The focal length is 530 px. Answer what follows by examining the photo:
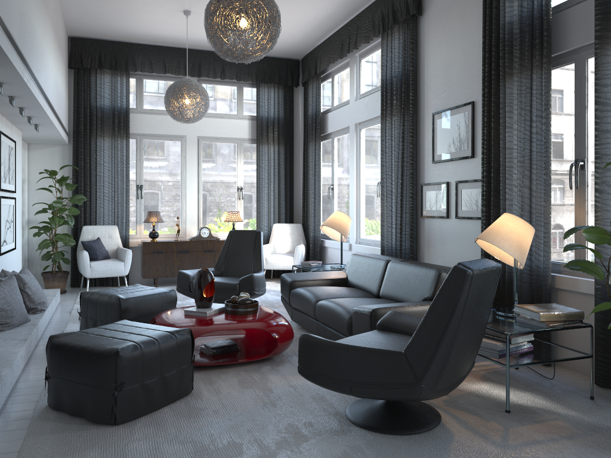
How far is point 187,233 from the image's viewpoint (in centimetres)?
755

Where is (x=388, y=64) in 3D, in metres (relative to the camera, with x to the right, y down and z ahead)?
(0.86, -1.50, 5.52)

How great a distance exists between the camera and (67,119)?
689 centimetres

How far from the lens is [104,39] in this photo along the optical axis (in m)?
7.05

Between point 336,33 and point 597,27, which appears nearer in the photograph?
point 597,27

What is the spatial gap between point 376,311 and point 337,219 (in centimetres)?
230

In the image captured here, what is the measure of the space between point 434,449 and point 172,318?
2003 mm

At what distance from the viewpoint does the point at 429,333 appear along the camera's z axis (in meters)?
2.25

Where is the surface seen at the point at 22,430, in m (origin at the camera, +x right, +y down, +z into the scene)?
(-1.34, 1.06, 2.51)

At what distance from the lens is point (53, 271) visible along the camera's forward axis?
663 centimetres

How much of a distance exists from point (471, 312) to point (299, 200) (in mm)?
5935

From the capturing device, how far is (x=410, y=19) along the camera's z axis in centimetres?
514

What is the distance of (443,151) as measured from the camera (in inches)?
186

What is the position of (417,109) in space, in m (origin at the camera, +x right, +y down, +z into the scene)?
(1.09, -0.96, 5.15)

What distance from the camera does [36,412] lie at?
2705mm

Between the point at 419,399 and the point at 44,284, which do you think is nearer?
the point at 419,399

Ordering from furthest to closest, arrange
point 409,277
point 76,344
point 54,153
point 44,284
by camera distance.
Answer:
point 54,153 > point 44,284 > point 409,277 > point 76,344

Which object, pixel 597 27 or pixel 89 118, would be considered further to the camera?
pixel 89 118

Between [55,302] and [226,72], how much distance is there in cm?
390

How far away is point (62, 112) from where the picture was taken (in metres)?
6.21

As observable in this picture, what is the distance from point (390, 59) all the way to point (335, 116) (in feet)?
5.64

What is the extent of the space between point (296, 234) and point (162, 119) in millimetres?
2500

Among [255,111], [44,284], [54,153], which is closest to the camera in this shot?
[44,284]
